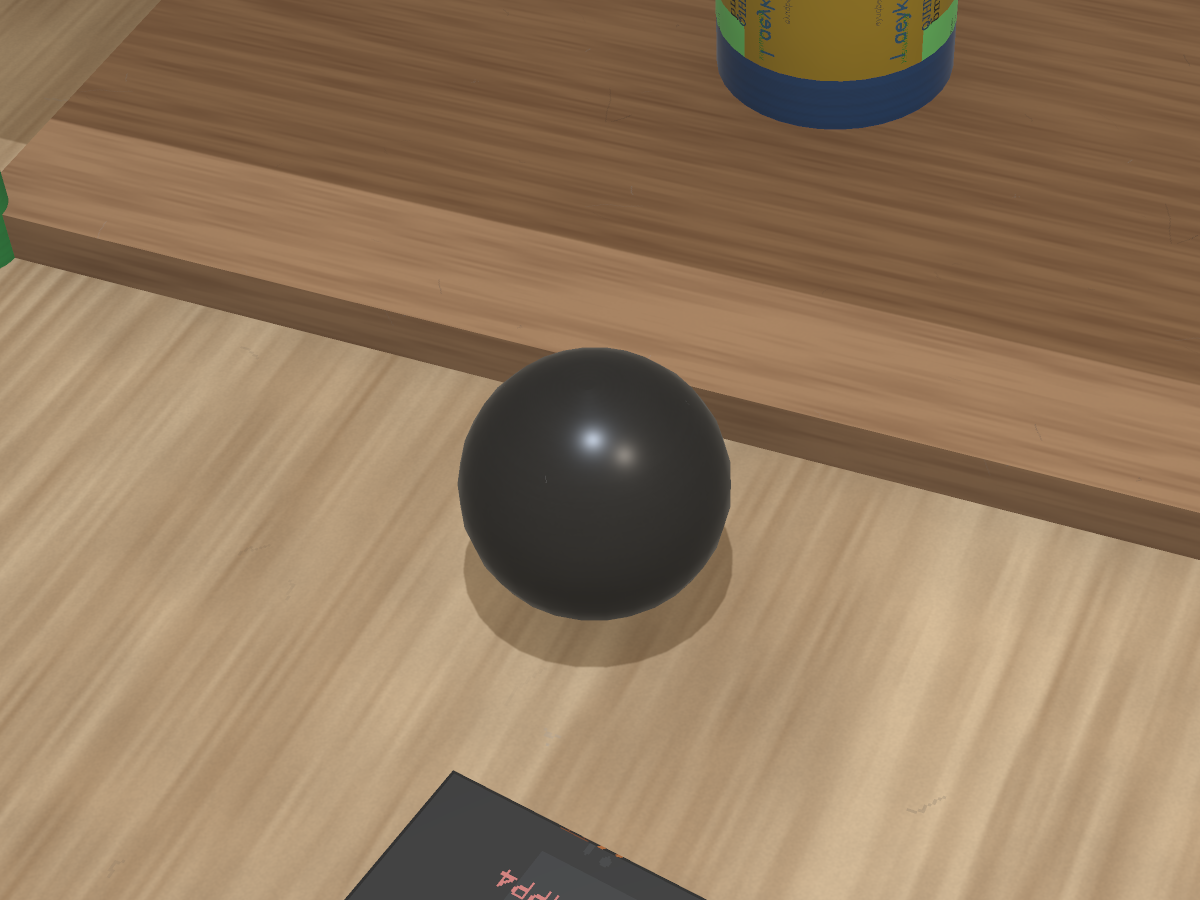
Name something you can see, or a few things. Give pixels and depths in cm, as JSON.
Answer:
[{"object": "ball", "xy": [594, 484], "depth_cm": 45.5}]

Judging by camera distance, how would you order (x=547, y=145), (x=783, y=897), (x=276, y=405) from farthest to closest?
(x=547, y=145), (x=276, y=405), (x=783, y=897)

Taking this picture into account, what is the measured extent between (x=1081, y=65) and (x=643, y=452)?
0.21 metres

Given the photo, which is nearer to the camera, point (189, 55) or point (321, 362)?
point (321, 362)

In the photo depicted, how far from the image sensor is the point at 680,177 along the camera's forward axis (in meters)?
0.58

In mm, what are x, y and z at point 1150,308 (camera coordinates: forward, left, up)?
(535, -126, 32)

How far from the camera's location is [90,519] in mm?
523

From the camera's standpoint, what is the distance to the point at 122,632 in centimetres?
49.9

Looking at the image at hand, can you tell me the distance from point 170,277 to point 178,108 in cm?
6.0

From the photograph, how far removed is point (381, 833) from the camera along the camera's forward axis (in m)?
0.46

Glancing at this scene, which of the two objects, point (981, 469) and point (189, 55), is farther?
point (189, 55)

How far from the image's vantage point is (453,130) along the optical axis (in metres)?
0.59

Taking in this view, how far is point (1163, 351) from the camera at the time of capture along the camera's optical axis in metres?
0.52

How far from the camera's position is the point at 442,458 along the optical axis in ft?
1.74

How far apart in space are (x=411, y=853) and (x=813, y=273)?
31.2 centimetres

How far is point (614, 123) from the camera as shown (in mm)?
594

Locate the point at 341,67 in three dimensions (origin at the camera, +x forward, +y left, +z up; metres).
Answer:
(0.617, 0.068, 0.101)

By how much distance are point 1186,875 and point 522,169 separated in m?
0.24
